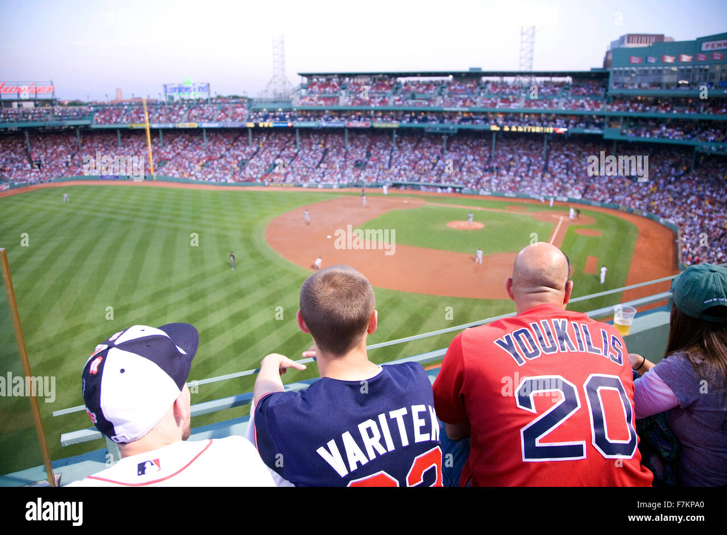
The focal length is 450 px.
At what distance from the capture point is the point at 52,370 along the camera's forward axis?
12.7 meters

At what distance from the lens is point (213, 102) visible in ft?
195

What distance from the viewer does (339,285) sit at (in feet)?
8.15

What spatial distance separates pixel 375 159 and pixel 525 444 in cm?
4977

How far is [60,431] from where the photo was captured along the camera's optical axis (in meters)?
10.5

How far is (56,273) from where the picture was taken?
19952 mm

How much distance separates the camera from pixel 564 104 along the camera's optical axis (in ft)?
149

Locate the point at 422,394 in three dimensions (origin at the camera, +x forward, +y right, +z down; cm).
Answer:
(233, 31, 66)

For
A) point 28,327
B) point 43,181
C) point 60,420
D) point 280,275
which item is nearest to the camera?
point 60,420

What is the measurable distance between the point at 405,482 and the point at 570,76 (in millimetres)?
56372

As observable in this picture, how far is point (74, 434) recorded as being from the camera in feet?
9.32

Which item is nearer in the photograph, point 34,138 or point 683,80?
point 683,80

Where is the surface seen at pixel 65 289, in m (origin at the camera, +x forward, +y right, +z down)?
(18.29, -12.22, 0.90)

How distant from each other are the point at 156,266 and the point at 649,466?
2178 centimetres

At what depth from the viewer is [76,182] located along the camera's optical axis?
4680cm

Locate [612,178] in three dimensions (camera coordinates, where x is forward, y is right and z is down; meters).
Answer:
(40.63, 22.83, -8.18)

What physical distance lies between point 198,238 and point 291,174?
80.3 feet

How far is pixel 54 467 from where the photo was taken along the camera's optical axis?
336 centimetres

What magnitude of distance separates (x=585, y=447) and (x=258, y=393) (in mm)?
1721

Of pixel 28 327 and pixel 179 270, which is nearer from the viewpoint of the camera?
pixel 28 327

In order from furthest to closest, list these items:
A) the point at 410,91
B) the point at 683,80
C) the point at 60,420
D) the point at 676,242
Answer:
the point at 410,91 → the point at 683,80 → the point at 676,242 → the point at 60,420

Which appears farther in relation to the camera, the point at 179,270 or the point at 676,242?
the point at 676,242

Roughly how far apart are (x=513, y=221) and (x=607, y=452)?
3113cm
